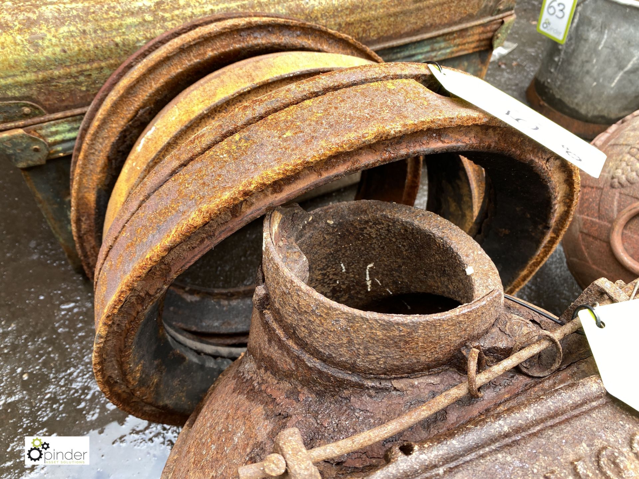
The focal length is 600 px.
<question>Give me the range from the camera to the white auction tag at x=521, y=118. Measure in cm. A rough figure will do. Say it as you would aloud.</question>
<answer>Forty-one centimetres.</answer>
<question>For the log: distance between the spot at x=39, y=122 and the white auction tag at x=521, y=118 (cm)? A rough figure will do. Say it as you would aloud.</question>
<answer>Forty-three centimetres.</answer>
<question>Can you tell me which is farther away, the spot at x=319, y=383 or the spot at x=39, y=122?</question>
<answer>The spot at x=39, y=122.</answer>
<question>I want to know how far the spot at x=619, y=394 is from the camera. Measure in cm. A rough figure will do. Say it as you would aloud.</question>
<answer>Thirty-six centimetres.</answer>
